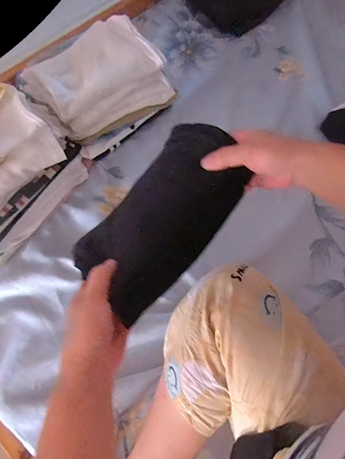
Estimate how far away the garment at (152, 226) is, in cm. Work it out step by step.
Edge pixels: (234, 140), (109, 289)
Actual size: about 23.3 cm
Size in pixels = sqrt((234 - 109)^2 + (289 - 140)^2) = 194 px
Focal length: about 290 px
Distance = focal length * actual size / size in pixels = 290 * 23.3 / 194 = 34.8 cm
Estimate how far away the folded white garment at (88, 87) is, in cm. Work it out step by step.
Edge pixels: (53, 114), (155, 46)
Actual size: about 25.2 cm
Size in pixels = sqrt((155 - 53)^2 + (114 - 46)^2) = 123 px
Distance = focal length * actual size / size in pixels = 290 * 25.2 / 123 = 59.4 cm
